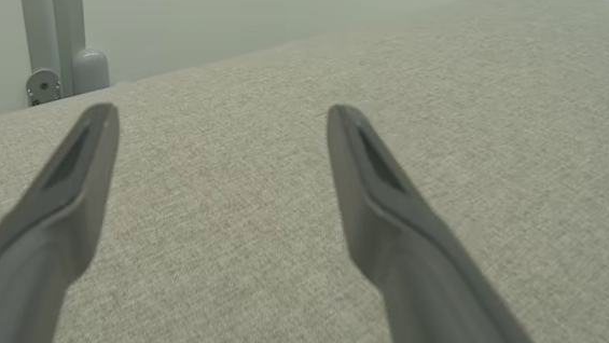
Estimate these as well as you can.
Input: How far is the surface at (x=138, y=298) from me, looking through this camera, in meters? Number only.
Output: 0.161
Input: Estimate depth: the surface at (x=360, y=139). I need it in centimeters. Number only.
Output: 10.0
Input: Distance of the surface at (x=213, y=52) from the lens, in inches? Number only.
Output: 26.7
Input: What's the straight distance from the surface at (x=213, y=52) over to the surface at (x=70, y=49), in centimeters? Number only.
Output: 19.9
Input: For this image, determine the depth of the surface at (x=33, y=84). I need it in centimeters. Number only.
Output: 51.7
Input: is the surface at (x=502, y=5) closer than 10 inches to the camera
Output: Nope.
